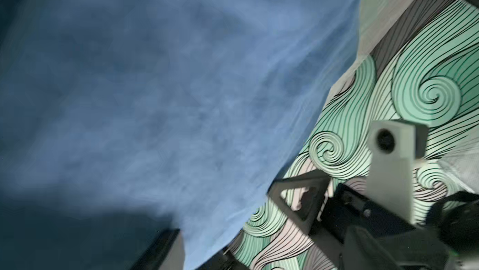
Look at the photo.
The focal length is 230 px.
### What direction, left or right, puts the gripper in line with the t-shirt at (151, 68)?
Left

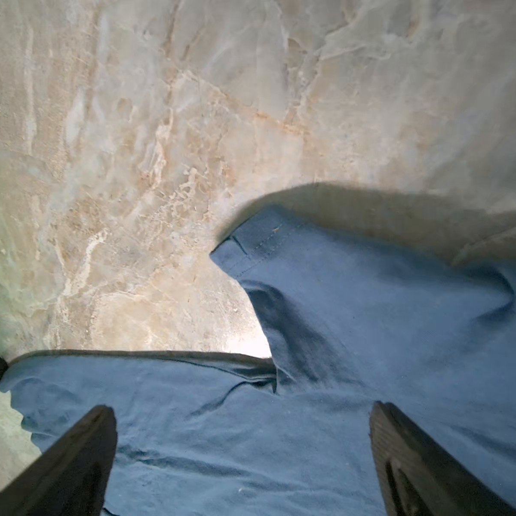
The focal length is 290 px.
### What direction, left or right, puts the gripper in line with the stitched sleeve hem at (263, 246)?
Right

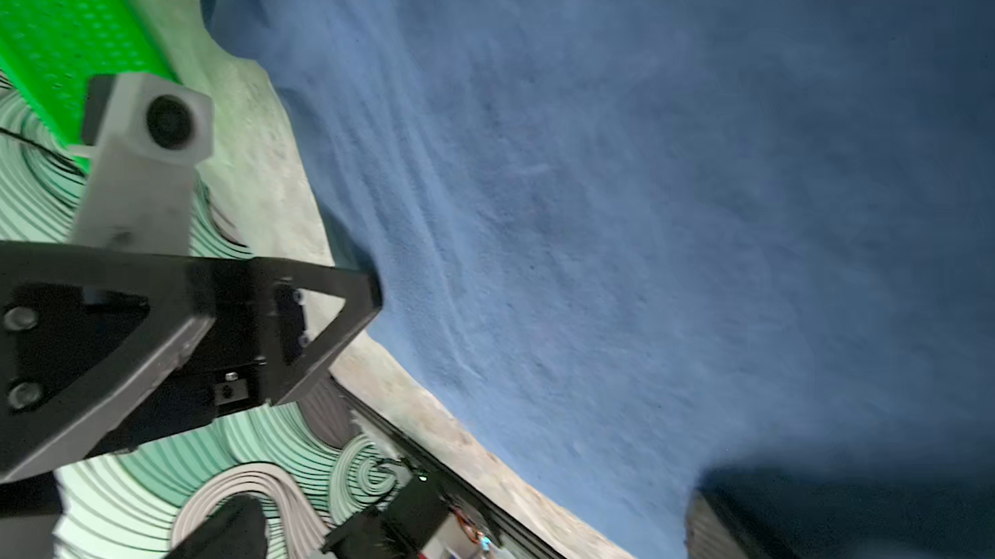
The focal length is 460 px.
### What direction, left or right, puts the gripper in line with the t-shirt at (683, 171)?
Right

